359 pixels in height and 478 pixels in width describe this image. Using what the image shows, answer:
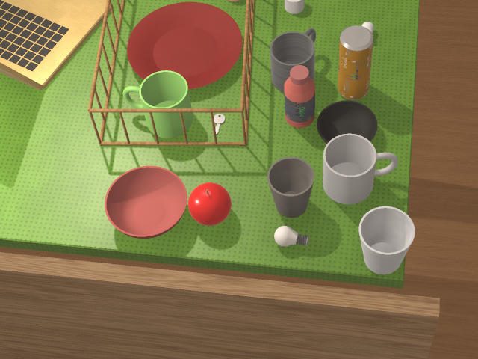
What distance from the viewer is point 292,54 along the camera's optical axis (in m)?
1.576

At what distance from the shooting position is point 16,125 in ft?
5.109

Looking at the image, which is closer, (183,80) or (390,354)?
(390,354)

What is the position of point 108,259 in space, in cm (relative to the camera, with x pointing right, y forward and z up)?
(-35.6, 247.8, -21.9)

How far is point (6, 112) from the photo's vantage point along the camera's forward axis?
5.164ft

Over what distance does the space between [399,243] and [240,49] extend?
46.2 cm

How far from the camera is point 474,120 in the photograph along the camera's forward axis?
265.3cm

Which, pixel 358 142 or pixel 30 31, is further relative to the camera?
pixel 30 31

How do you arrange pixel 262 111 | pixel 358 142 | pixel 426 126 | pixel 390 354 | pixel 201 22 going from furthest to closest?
pixel 426 126 > pixel 201 22 > pixel 262 111 > pixel 358 142 > pixel 390 354

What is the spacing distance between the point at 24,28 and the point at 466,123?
1449 mm

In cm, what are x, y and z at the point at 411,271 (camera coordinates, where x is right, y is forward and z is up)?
(45.7, 239.9, -24.4)

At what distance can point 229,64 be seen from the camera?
1.575 meters

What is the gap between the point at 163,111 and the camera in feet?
4.696

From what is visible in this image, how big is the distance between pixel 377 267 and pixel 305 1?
57.1 centimetres

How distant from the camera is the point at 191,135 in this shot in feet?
4.991

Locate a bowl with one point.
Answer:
[346, 120]

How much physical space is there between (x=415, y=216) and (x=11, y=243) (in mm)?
1345

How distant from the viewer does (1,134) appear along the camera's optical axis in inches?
60.94
